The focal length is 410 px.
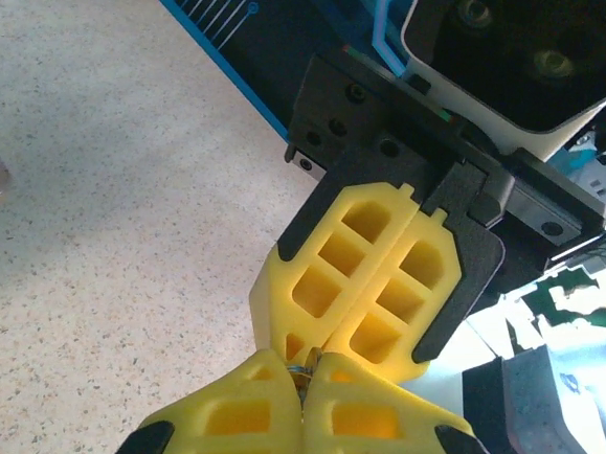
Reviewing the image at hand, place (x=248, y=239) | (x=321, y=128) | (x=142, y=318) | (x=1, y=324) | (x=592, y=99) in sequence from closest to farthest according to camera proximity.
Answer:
1. (x=592, y=99)
2. (x=321, y=128)
3. (x=1, y=324)
4. (x=142, y=318)
5. (x=248, y=239)

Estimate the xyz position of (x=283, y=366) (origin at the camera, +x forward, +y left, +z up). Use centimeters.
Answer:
(8.3, 0.4, -2.9)

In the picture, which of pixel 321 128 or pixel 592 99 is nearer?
pixel 592 99

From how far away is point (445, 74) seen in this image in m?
0.11

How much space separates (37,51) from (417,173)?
0.44 metres

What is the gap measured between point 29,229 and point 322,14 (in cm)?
54.8

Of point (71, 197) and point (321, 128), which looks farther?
point (71, 197)

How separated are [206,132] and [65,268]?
0.956 feet

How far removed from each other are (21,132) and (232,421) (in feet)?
1.20

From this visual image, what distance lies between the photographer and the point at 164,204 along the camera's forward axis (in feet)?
1.36

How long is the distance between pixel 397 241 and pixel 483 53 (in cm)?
5.0

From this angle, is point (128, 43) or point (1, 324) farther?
point (128, 43)

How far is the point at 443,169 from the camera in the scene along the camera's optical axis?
119 millimetres

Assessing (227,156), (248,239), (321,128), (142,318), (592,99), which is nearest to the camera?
(592,99)

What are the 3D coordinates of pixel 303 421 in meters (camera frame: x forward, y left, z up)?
(0.065, 0.000, -0.031)

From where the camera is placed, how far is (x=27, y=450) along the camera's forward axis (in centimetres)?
23.0

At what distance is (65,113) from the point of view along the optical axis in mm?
383

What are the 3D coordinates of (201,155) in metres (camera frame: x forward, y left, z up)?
(0.506, 0.126, 0.089)

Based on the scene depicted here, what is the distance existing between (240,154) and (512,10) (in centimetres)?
51.0

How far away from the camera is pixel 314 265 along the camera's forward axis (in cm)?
10.4

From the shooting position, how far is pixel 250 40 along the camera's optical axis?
0.70 metres

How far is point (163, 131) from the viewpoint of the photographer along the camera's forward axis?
478 millimetres

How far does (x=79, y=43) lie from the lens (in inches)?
17.74
